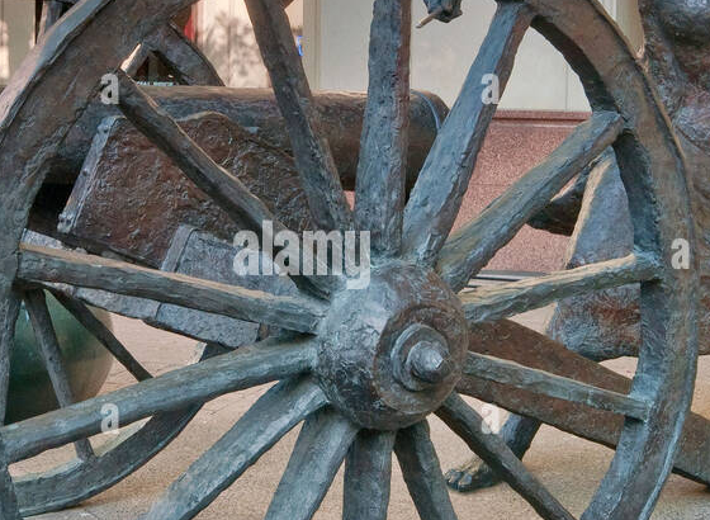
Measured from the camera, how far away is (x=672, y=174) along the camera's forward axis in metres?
2.86

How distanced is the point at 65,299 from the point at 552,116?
7.08 m

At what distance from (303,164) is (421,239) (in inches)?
10.4

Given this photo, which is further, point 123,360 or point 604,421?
point 123,360

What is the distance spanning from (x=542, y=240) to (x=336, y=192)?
26.8 ft

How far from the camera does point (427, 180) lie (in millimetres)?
2621

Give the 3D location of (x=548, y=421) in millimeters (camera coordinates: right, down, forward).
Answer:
(394, 330, 3008)

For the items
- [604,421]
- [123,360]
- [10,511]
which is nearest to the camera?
[10,511]

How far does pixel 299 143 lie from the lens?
2435 millimetres

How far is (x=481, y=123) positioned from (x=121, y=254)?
2.29ft

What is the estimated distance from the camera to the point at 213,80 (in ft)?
13.5

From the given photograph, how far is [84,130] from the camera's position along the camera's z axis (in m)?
2.84

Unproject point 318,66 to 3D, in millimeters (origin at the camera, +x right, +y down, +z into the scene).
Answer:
(-272, -1438, 11012)

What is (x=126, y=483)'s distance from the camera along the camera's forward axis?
13.8ft

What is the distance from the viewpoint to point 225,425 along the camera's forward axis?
4927 mm

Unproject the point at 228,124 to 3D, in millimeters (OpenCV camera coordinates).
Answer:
(-239, -255, 2788)

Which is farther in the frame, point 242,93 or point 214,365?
point 242,93

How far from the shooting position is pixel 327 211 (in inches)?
96.1

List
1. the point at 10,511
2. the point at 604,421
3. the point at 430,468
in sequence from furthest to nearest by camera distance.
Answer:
the point at 604,421 > the point at 430,468 > the point at 10,511

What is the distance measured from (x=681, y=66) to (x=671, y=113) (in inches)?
5.4

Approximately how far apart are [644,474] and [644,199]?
0.53m

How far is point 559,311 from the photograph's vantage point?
13.6 feet
